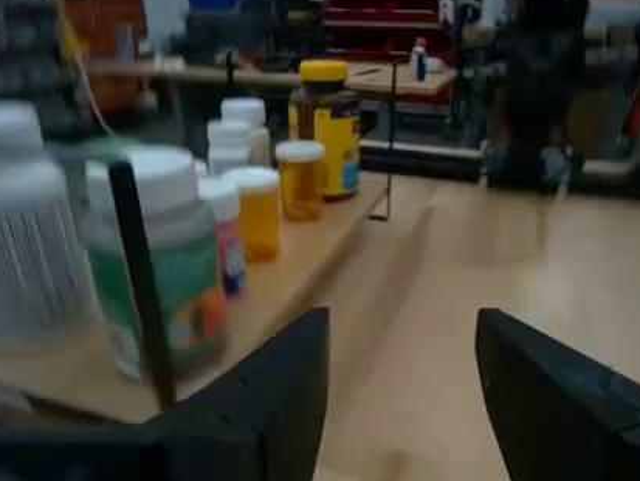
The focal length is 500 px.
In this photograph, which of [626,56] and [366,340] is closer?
[366,340]

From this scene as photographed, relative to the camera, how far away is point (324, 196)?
0.525 metres

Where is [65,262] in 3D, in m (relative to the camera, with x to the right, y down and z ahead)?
(-0.148, 0.013, 0.308)

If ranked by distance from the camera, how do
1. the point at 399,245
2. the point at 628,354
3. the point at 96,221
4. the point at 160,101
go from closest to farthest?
the point at 96,221, the point at 628,354, the point at 399,245, the point at 160,101

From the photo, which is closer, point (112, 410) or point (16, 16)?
point (112, 410)

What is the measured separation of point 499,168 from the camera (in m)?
0.696

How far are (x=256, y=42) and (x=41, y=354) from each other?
130.29 inches

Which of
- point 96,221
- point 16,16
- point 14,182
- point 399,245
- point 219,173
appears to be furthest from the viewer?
point 16,16

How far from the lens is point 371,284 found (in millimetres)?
463

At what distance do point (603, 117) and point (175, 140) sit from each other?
2.990 metres

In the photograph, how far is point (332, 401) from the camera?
328mm

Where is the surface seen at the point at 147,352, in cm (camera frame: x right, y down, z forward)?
(-7.4, 4.9, 22.3)

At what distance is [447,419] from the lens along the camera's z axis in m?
0.308

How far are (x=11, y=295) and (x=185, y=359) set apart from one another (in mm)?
107

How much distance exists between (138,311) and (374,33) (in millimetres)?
4435

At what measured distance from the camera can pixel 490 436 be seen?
0.295m

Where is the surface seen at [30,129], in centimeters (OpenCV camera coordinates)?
(-15.6, -6.0, 28.7)

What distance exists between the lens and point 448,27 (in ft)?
7.465

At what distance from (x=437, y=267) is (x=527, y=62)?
226mm

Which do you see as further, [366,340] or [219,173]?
[219,173]

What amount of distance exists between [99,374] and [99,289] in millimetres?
56

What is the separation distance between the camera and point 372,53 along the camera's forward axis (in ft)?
13.975

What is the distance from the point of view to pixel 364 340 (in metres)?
0.386
